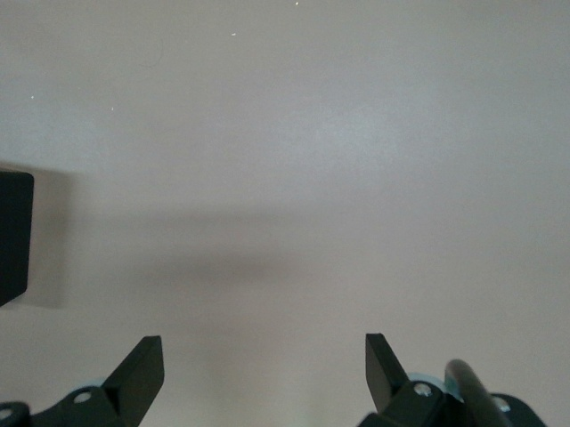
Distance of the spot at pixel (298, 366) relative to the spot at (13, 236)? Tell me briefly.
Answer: Somewhere around 21.4 inches.
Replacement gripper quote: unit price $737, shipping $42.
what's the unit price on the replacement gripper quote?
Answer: $737
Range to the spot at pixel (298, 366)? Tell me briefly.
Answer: Around 25.2 inches.
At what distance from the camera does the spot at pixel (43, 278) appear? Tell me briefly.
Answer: About 24.7 inches from the camera.
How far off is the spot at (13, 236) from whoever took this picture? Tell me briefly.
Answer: About 22.5 inches from the camera.
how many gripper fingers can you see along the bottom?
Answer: There are two gripper fingers in view.
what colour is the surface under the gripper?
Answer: Light grey
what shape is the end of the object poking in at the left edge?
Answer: It looks like a rectangle with slightly rounded corners.
